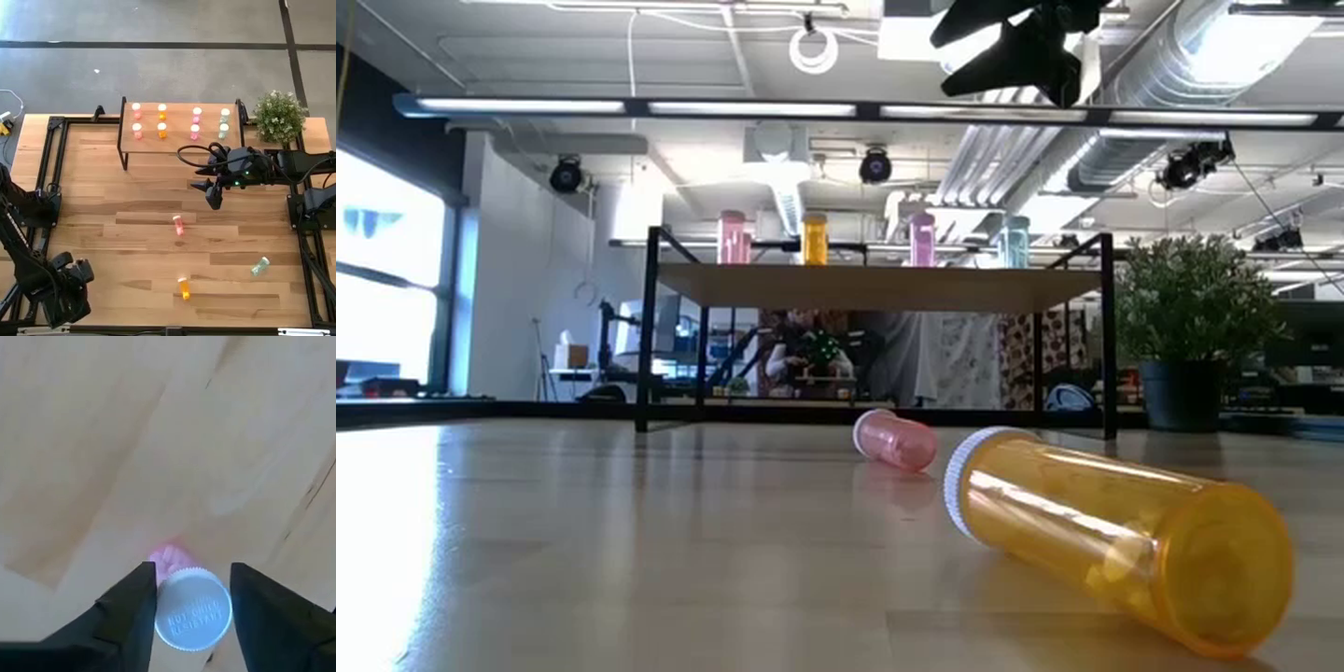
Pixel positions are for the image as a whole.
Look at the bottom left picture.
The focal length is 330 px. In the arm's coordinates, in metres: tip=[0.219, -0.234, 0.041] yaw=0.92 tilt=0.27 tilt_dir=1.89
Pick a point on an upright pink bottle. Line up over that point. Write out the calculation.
Upright pink bottle: at (192, 611)
Going straight down, the gripper lands at: (198, 579)
Error right in the picture ≈ -0.003 m
Error up in the picture ≈ -0.009 m
Picture right, in the arm's axes = (cos(yaw), sin(yaw)) = (cos(0.92), sin(0.92)) = (0.606, 0.796)
Picture up, in the arm's axes = (-sin(yaw), cos(yaw)) = (-0.796, 0.606)
Move = error right × picture right + error up × picture up = -0.003 × (0.606, 0.796) + (-0.009) × (-0.796, 0.606) = (0.005, -0.008) m
New position = tip + move = (0.219, -0.234) + (0.005, -0.008) = (0.224, -0.242) m
Distance to move = √(0.005² + (-0.008)²) = 0.009 m
Lined up before the move (within 0.02 m)? 0.009 < 0.02, so yes
